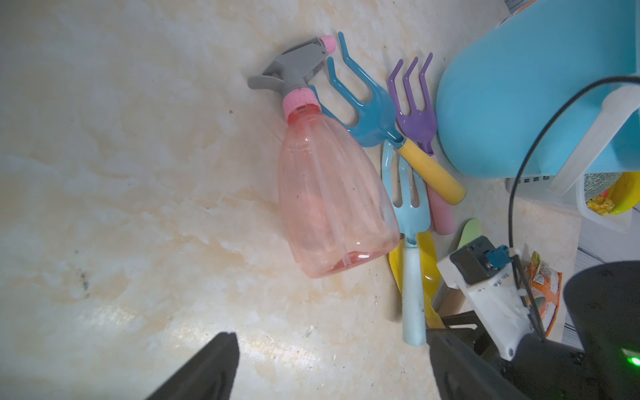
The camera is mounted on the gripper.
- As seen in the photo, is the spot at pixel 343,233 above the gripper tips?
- Yes.
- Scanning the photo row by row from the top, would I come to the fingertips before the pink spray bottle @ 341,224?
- No.
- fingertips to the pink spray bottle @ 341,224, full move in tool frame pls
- 9 millimeters to the right, 16 millimeters up and 62 millimeters forward to get there.
